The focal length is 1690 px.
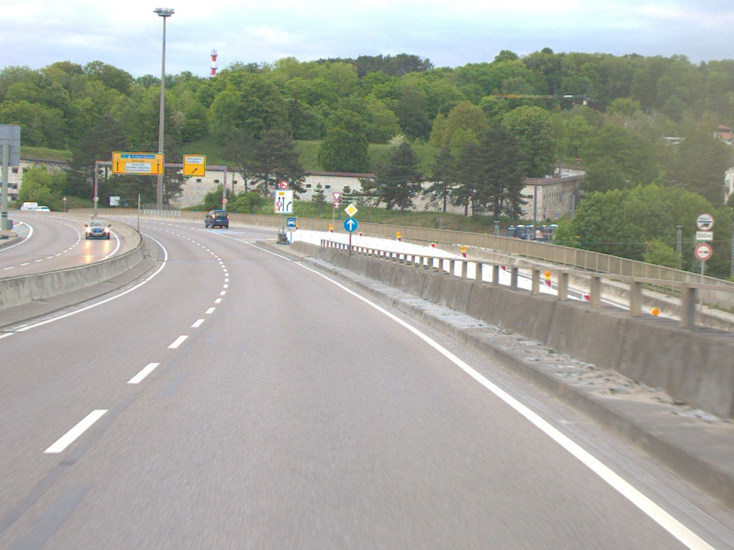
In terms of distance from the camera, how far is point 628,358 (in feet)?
55.7

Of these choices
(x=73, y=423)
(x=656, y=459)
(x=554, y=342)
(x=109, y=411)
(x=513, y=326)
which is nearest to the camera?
(x=656, y=459)

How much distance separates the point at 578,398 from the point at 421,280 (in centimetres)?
2960

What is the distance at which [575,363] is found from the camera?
18.7 m

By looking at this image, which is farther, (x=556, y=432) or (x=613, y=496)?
(x=556, y=432)

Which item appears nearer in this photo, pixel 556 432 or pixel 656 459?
pixel 656 459

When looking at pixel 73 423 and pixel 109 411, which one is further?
pixel 109 411

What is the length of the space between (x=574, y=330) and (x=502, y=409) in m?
5.33

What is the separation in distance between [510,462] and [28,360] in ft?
34.6

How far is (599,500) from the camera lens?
10031mm

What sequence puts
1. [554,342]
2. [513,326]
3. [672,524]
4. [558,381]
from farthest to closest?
[513,326] → [554,342] → [558,381] → [672,524]

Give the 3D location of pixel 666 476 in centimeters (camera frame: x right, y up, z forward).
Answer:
(195, -131, 1106)

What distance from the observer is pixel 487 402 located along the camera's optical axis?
16.1 meters

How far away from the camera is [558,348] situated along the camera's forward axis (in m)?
21.3

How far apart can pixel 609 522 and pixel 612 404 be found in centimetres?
487

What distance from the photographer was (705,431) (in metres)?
12.3

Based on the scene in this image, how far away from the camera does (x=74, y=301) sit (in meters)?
37.6

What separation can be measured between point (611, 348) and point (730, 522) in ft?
29.4

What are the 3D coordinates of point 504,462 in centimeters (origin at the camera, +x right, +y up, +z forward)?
(96, -130, 1179)

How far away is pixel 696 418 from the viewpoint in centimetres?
1303

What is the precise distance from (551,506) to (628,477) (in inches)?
51.3

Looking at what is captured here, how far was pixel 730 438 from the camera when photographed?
11.7 metres

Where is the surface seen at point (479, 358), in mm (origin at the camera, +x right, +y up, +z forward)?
(1468, -1085, 21983)
